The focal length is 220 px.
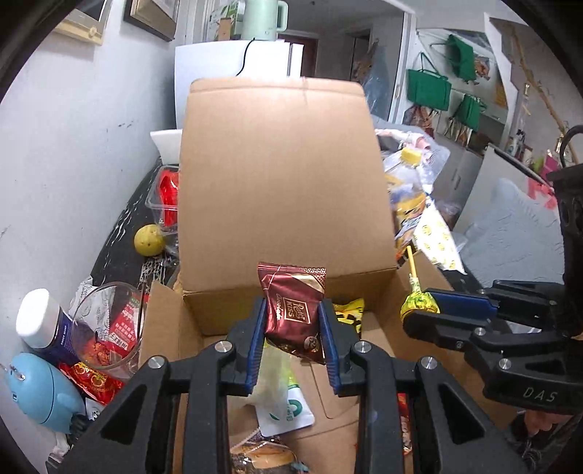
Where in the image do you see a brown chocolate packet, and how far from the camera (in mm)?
(293, 310), 113 mm

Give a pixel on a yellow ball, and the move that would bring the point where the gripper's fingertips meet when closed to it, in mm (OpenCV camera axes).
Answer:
(149, 239), offset (-225, -46, 177)

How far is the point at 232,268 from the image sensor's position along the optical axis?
0.200 meters

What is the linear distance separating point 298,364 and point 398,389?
18.7 cm

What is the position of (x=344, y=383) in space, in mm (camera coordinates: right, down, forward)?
(19, 47, 65)

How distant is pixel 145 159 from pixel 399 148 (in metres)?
0.799

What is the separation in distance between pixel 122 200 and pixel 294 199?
509 millimetres

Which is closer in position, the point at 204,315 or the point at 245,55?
the point at 204,315

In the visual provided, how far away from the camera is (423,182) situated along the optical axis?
1.542ft

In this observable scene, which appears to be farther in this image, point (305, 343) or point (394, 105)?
point (394, 105)

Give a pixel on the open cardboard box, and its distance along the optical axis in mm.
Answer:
(284, 182), 213 mm

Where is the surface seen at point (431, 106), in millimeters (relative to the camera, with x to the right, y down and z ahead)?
(1203, -1193, 1341)

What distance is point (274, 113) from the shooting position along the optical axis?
0.710ft

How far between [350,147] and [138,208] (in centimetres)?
49.1

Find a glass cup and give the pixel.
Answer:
[106,325]

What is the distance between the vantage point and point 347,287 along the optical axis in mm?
240

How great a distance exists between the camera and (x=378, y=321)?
0.915 ft

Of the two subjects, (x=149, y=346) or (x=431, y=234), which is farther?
(x=431, y=234)

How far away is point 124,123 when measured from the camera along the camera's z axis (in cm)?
41.4

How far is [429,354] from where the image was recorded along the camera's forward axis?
0.600 feet

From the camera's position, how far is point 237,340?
85mm
